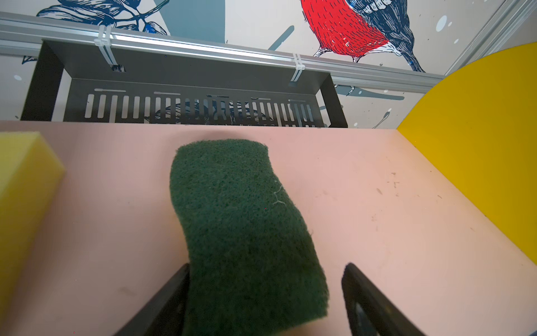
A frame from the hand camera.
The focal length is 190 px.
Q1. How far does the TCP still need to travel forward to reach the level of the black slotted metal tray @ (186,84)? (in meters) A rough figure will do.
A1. 0.27 m.

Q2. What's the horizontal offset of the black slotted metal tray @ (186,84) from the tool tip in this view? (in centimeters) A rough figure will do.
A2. Left by 13 cm.

